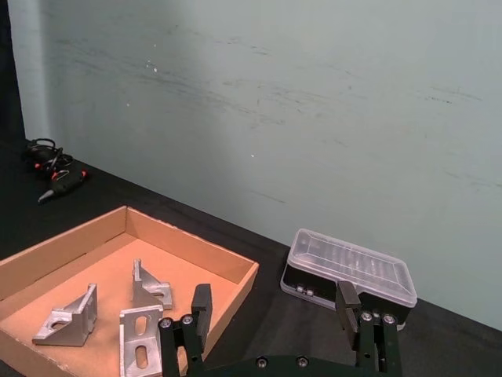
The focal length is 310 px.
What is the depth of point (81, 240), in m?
0.36
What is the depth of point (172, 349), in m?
0.13
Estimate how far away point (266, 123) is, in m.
0.73
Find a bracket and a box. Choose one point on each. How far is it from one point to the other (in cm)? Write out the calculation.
Bracket: at (77, 317), depth ~ 24.7 cm
Box: at (321, 261), depth ~ 37.8 cm
Offset across the image ~ 22.8 cm
Depth offset = 37.8 - 24.7 = 13.1 cm
Distance = sqrt(offset across the image**2 + depth offset**2) = sqrt(22.8**2 + 13.1**2) = 26.3 cm
